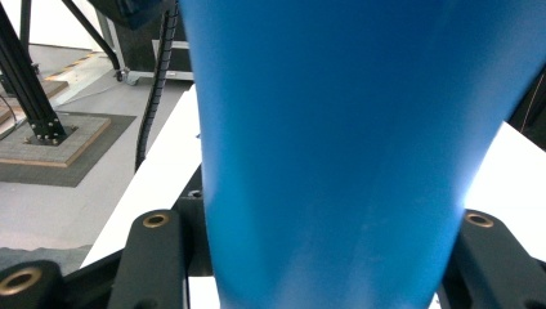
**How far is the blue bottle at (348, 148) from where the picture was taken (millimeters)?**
43

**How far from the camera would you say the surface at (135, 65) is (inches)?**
74.5

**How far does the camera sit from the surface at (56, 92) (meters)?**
1.866

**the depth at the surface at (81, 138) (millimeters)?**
1457

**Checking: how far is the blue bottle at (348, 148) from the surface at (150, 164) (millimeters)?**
341

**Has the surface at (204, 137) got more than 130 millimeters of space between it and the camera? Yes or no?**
no

